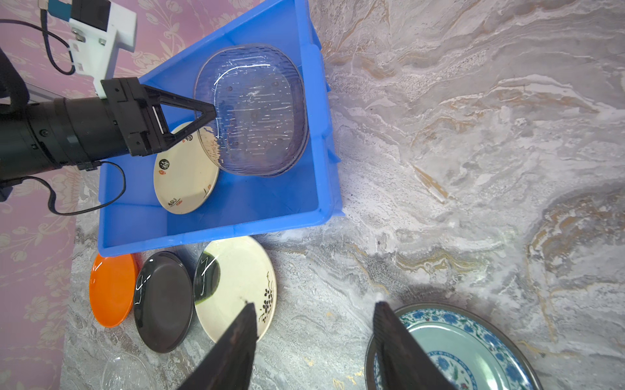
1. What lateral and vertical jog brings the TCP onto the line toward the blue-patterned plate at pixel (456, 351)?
14.4 cm right, 14.6 cm down.
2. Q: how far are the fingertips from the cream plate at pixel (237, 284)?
27.6 cm.
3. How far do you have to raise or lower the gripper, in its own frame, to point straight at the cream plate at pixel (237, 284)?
17.9 cm down.
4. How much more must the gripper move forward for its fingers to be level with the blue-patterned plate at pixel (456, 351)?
6.9 cm.
